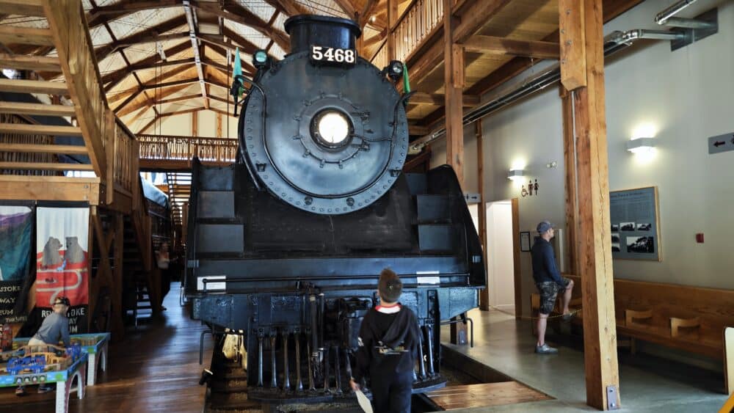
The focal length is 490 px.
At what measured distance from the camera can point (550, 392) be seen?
377 cm

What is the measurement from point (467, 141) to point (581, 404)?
22.2 feet

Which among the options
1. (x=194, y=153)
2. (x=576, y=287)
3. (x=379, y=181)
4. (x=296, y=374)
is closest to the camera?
(x=296, y=374)

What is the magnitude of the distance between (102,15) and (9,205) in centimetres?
790

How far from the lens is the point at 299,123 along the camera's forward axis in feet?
12.2

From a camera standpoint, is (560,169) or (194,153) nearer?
(560,169)

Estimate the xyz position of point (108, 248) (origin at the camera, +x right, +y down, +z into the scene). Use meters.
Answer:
(-3.06, 0.49, 5.85)

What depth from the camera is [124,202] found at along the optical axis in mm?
6441

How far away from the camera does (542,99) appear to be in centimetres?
719

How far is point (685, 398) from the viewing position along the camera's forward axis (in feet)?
11.9

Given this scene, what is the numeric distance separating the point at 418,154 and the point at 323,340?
9.29m

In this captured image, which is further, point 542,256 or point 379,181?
point 542,256

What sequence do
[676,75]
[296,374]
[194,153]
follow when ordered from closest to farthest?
[296,374] < [676,75] < [194,153]

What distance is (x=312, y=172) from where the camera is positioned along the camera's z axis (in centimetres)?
373

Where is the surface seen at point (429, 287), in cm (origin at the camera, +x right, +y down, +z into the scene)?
(43, 56, 343)

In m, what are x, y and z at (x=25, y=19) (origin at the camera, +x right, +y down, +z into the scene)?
(-6.48, -3.55, 9.38)

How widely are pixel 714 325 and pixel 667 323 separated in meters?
0.55

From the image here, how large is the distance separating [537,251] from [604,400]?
2.19 meters

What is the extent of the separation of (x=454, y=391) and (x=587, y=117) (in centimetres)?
224

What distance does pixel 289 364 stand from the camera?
373 centimetres

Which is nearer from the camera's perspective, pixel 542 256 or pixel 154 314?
pixel 542 256

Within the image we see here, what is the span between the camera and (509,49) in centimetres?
592

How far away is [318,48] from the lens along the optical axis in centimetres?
376
